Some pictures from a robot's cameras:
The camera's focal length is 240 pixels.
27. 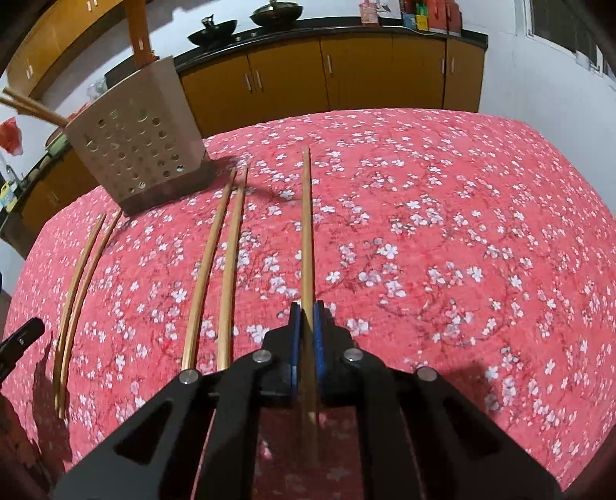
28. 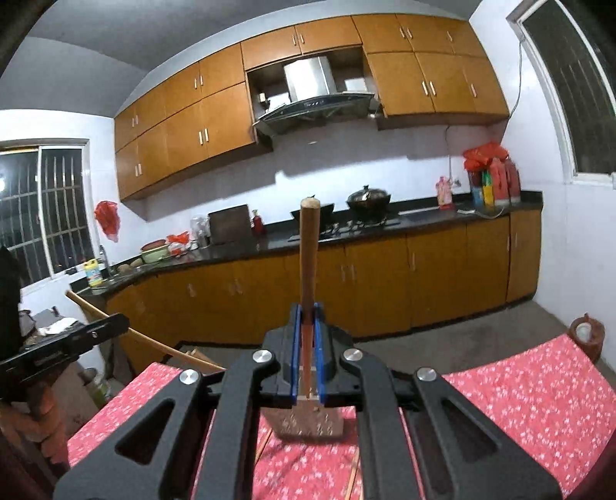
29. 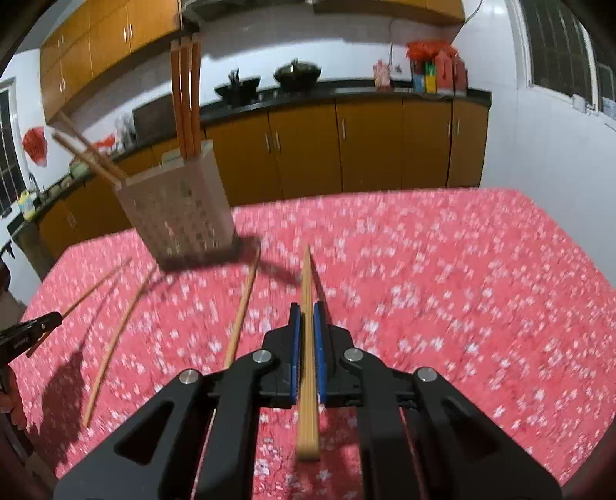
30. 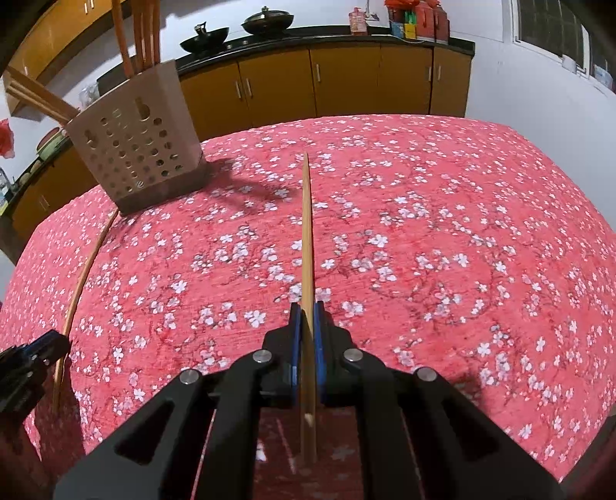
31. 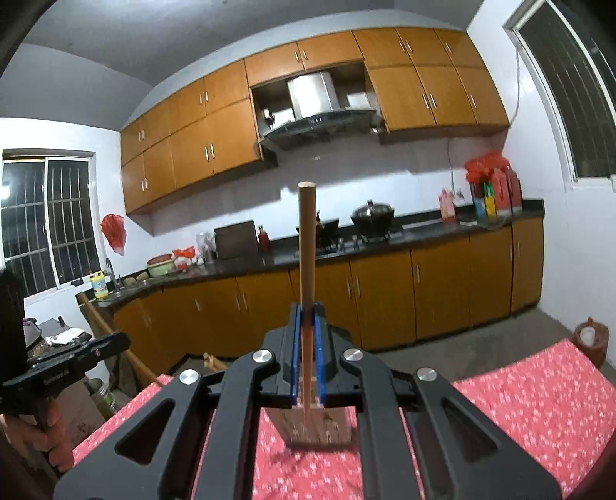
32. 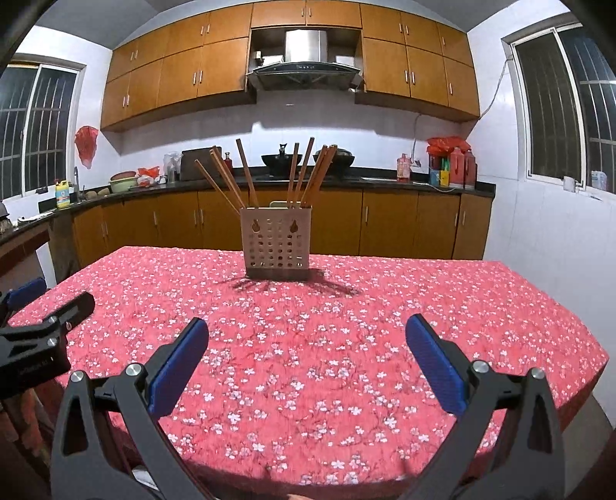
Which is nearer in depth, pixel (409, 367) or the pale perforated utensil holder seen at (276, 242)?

Pixel (409, 367).

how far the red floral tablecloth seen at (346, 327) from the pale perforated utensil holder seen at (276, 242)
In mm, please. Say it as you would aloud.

Two hundred eight millimetres.

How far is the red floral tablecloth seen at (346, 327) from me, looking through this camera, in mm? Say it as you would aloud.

Three hundred twenty-seven millimetres.

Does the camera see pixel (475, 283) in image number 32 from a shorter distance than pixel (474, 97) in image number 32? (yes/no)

Yes.

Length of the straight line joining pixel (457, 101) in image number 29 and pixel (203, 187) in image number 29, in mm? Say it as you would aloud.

One thousand six hundred eighty-six millimetres.

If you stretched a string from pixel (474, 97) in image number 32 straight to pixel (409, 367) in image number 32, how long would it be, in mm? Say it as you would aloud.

Two thousand three hundred eighty millimetres.

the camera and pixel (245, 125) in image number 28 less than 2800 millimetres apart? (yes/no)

Yes.

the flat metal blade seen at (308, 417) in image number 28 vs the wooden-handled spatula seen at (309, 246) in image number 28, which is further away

The flat metal blade.

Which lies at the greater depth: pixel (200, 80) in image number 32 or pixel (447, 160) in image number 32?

Pixel (447, 160) in image number 32.

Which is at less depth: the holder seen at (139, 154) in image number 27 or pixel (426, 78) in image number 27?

The holder seen at (139, 154) in image number 27.

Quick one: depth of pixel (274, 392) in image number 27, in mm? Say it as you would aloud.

Sixty-five millimetres.

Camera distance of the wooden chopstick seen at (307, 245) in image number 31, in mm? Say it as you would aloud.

Ninety-five millimetres.

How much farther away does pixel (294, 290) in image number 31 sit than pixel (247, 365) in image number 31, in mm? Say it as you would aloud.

One thousand four hundred forty-eight millimetres.

